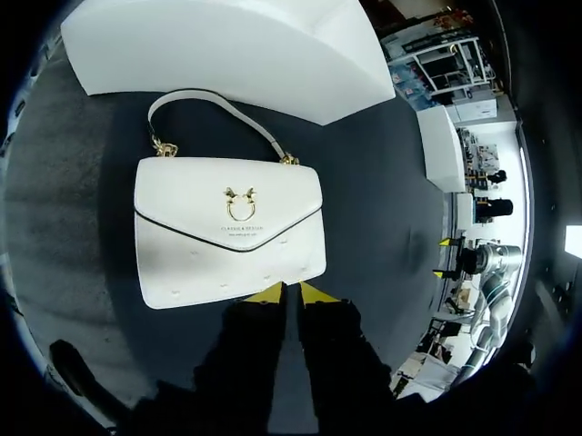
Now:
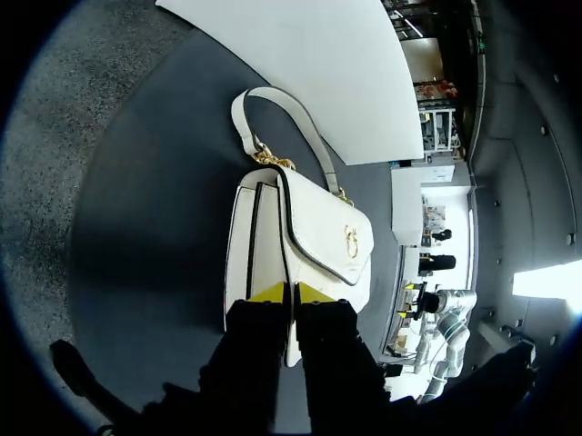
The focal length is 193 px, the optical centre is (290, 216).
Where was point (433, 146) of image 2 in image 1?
[469, 80]
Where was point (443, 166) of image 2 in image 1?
[485, 101]
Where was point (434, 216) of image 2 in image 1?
[487, 156]
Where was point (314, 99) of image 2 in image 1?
[238, 88]
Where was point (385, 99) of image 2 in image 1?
[294, 56]
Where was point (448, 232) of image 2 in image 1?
[503, 173]
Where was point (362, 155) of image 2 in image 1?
[330, 113]
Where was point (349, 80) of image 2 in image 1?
[246, 61]
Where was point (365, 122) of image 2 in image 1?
[299, 84]
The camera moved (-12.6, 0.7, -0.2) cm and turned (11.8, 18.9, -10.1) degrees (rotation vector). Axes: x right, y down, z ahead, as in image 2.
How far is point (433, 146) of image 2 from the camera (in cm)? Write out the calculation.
Same point in image 1: (469, 80)
Lens distortion: too large to triangulate
Depth by eye ≈ 301.8 cm
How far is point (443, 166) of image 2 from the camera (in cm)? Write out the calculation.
Same point in image 1: (485, 101)
Lens distortion: too large to triangulate
Depth by eye ≈ 332.6 cm
